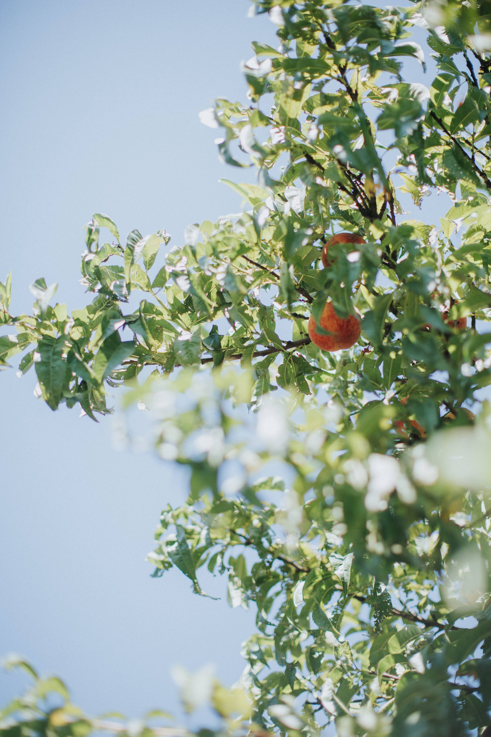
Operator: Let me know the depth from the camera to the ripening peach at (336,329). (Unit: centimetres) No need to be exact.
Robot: About 67 cm
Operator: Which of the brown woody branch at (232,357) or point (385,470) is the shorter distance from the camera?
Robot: Point (385,470)
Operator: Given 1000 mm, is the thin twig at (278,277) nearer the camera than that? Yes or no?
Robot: Yes
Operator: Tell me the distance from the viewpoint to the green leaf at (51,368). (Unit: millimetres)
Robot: About 576 mm
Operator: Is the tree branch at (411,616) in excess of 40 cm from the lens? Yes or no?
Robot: Yes
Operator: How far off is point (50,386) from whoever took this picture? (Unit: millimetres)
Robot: About 570 mm
